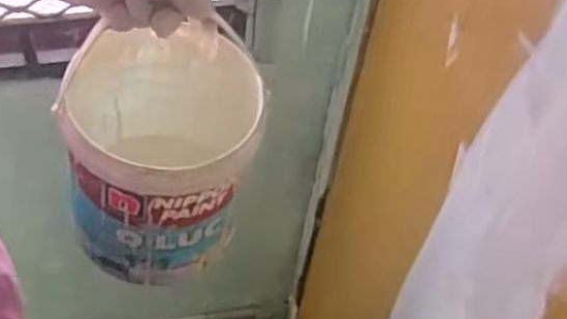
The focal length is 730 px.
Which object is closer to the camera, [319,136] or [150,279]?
[150,279]

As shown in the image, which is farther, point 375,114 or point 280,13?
point 375,114

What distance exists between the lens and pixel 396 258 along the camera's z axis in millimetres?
1490

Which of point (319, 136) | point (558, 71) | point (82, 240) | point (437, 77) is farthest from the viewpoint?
point (319, 136)

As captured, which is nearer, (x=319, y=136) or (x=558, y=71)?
(x=558, y=71)

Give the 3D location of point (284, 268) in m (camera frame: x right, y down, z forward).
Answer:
(0.000, 0.244, 1.670)

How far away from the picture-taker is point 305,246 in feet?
5.253

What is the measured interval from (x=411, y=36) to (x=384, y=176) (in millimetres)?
325

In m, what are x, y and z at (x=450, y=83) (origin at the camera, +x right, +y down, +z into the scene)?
(0.278, -0.129, 1.260)

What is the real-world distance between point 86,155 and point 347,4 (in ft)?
2.203

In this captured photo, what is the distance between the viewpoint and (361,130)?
4.594 ft

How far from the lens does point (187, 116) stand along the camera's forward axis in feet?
2.521

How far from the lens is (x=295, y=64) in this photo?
3.907ft

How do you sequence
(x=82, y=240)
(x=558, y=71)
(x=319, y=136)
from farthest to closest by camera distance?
(x=319, y=136) > (x=82, y=240) > (x=558, y=71)

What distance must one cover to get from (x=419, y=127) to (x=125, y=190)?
2.801ft

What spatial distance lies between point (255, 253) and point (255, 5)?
0.695 metres

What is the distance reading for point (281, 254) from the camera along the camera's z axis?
1.649 meters

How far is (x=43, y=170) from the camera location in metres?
1.320

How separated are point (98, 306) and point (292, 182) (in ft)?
2.061

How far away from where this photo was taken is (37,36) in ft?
3.668

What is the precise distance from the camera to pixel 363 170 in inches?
57.04

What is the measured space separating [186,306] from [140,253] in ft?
4.051

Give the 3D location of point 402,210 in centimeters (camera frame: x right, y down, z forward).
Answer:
(22.6, 9.6, 145.4)
